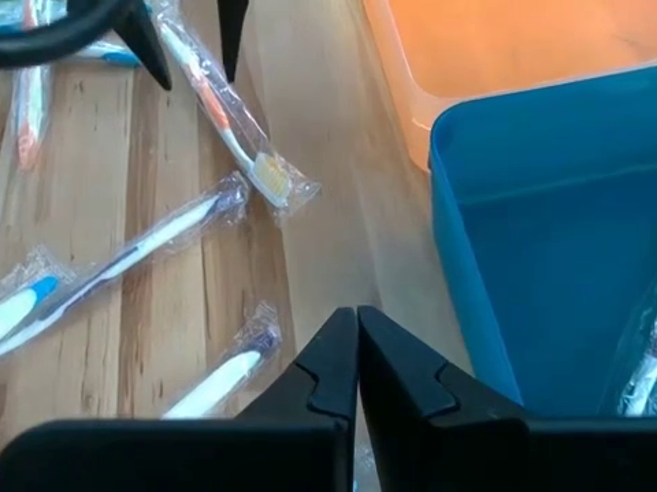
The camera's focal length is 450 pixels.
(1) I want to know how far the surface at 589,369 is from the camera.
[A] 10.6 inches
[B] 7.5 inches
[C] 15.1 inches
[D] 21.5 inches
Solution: [B]
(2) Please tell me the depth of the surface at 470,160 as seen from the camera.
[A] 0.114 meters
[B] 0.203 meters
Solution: [B]
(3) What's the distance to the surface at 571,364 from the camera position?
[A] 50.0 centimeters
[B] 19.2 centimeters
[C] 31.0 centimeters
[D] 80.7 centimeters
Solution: [B]
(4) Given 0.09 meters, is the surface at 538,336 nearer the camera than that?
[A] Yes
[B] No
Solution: [B]
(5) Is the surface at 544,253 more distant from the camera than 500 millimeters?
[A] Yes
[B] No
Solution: [B]
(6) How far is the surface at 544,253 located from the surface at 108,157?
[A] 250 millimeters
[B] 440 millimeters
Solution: [A]
